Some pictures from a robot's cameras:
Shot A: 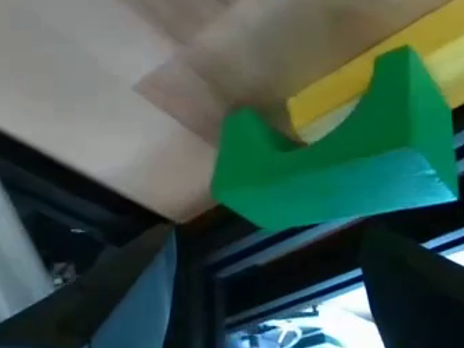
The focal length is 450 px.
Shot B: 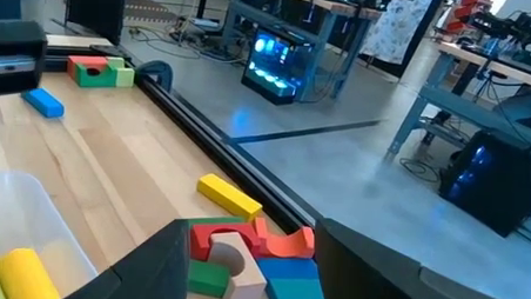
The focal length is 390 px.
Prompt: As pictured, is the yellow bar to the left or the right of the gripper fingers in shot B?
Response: left

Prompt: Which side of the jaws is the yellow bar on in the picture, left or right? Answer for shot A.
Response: right

